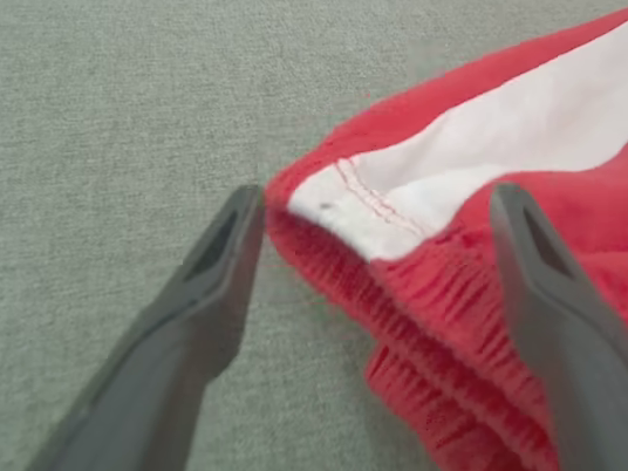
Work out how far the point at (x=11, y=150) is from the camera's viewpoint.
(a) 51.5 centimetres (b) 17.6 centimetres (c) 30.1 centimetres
b

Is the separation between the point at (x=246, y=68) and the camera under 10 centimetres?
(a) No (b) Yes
a

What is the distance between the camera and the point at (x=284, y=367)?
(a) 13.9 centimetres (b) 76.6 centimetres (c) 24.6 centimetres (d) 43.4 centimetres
a

